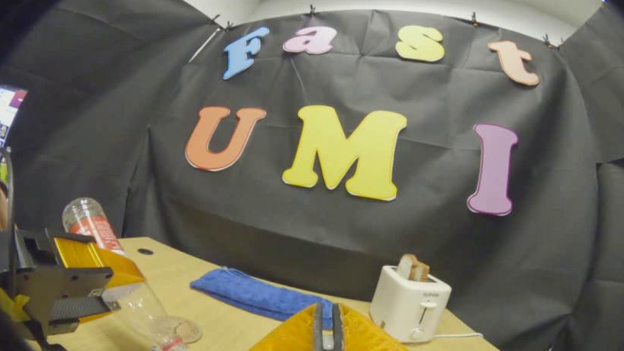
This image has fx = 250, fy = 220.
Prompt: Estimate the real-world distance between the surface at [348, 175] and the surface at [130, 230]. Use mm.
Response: Around 987mm.

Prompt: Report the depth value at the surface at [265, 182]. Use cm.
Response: Around 78.6cm.

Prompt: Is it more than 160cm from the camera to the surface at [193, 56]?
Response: no

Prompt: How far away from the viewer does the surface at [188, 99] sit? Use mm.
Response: I'd say 1027mm.

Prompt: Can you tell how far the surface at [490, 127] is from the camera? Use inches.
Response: Close to 22.7in.

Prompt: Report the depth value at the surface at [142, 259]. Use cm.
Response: 59.3cm or so.

